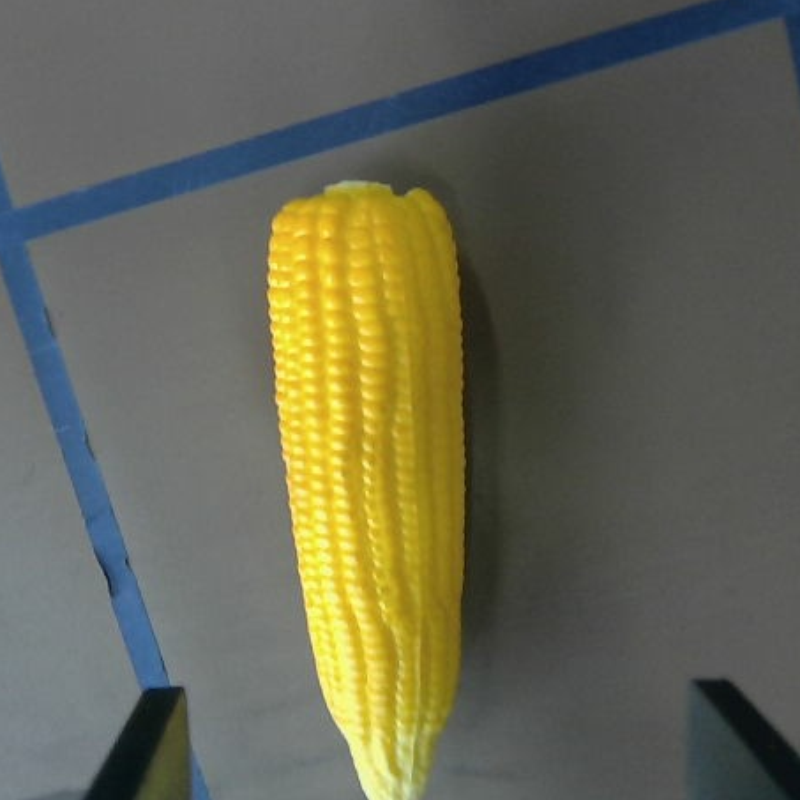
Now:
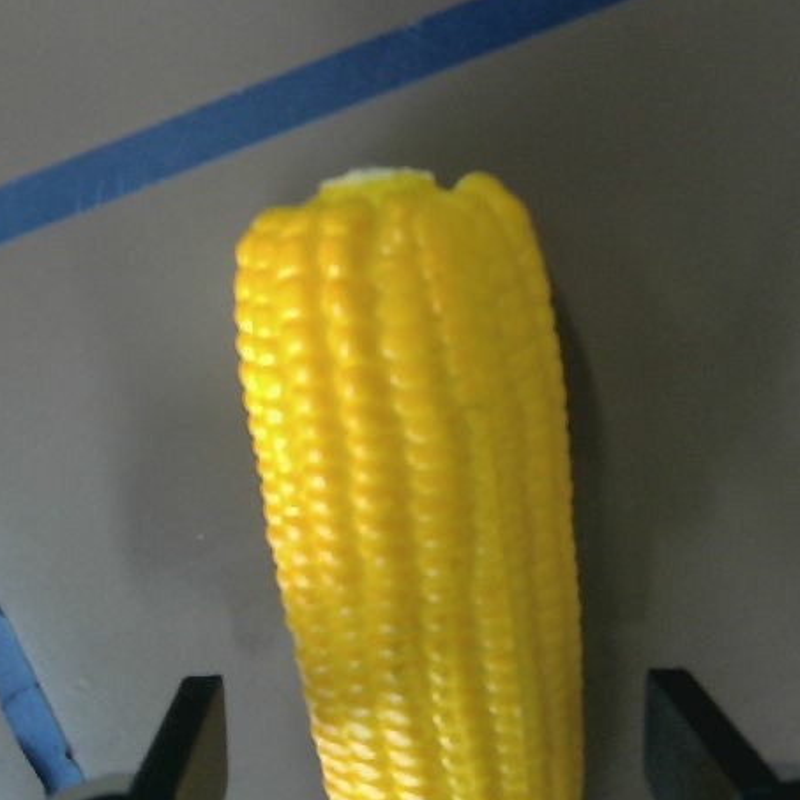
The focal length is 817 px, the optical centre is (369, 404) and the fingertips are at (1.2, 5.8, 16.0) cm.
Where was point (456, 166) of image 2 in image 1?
[408, 184]
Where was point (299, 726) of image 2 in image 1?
[285, 554]
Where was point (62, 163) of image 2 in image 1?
[167, 164]
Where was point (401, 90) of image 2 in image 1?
[383, 136]
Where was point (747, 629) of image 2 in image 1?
[590, 511]
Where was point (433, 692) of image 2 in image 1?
[365, 489]
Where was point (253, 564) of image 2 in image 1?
[262, 437]
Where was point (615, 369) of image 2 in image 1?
[508, 328]
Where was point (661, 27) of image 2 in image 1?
[547, 109]
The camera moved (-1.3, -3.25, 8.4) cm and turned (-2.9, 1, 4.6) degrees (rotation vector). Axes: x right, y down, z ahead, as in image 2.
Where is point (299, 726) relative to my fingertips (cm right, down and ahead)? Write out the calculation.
Match in image 1: (285, 554)
Lens distortion: small
Corrected for the turn = (285, 554) rotated by (2.9, -1, -4.6) degrees = (282, 519)
Shift in y = 519 - 726 = -207 px
Pixels from centre = 519 - 404 = 115 px
Depth = (focal length * move down - pixels from centre * move ahead) / shift = (817 * (-3.25) - 115 * 8.4) / (-207) = (-2655.25 - 966) / (-207) = -3621.25 / (-207) = 17.5 cm
Right of the camera = (x - centre x) * depth / focal length = (299 - 369) * 17.5 / 817 = -1.5 cm
Down from the camera = (y - centre y) * depth / focal length = (726 - 404) * 17.5 / 817 = 6.9 cm
From the fingertips = (right, down, depth) - fingertips = (-1.5, 6.9, 17.5) - (1.2, 5.8, 16.0) = (-2.7, 1.1, 1.5) cm
If I closed now, would that point be between the fingertips? maybe
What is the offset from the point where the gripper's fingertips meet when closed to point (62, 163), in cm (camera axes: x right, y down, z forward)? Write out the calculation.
Match in image 1: (167, 164)
Lens distortion: small
Corrected for the turn = (167, 164) rotated by (2.9, -1, -4.6) degrees = (128, 135)
Shift in x = 128 - 62 = 66 px
Pixels from centre = 128 - 369 = -241 px
Depth = (focal length * move right - pixels from centre * move ahead) / shift = (817 * (-1.3) - (-241) * 8.4) / 66 = (-1062.1 - (-2024.4)) / 66 = 962.3 / 66 = 14.6 cm
Right of the camera = (x - centre x) * depth / focal length = (62 - 369) * 14.6 / 817 = -5.5 cm
Down from the camera = (y - centre y) * depth / focal length = (163 - 404) * 14.6 / 817 = -4.3 cm
From the fingertips = (right, down, depth) - fingertips = (-5.5, -4.3, 14.6) - (1.2, 5.8, 16.0) = (-6.7, -10.1, -1.4) cm
If I closed now, would that point be between the fingertips? no
